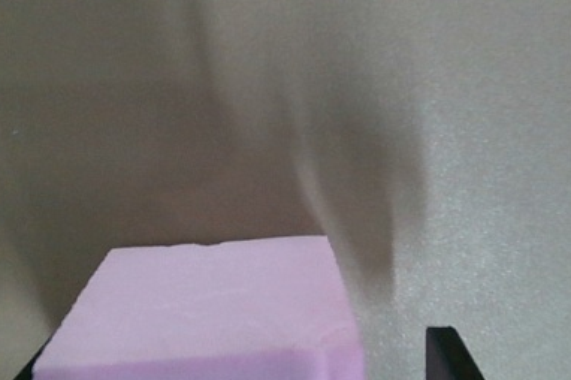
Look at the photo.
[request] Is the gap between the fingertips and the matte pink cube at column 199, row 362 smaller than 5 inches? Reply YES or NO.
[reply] YES
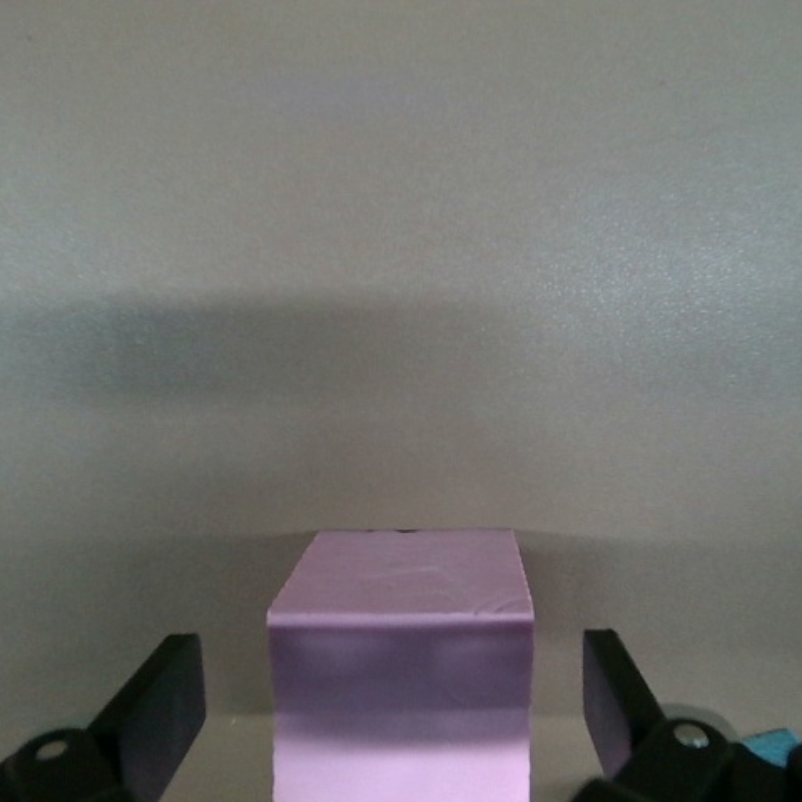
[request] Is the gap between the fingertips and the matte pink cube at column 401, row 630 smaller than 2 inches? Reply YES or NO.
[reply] YES
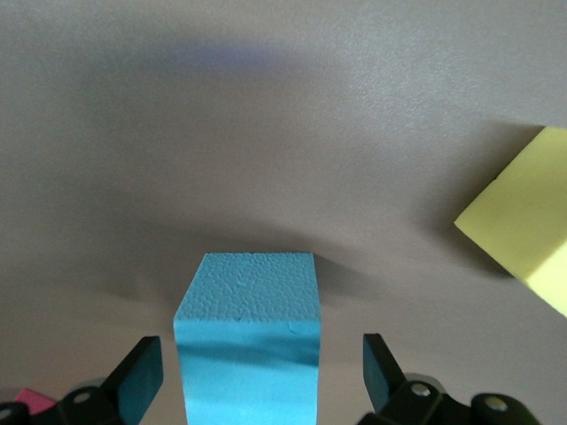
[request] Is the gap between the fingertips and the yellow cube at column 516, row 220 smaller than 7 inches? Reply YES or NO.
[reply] YES
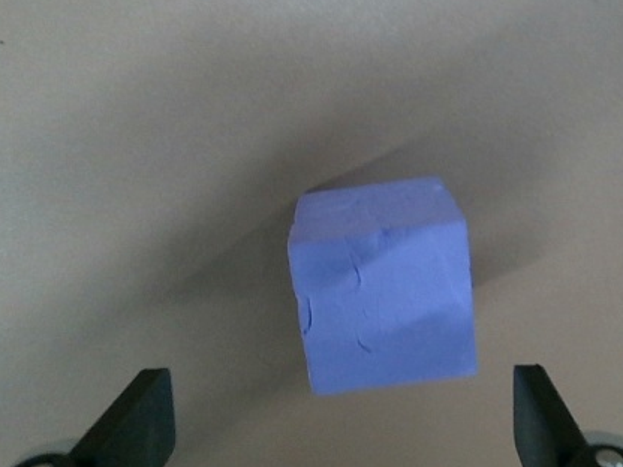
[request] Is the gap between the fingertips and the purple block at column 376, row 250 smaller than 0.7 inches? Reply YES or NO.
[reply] NO
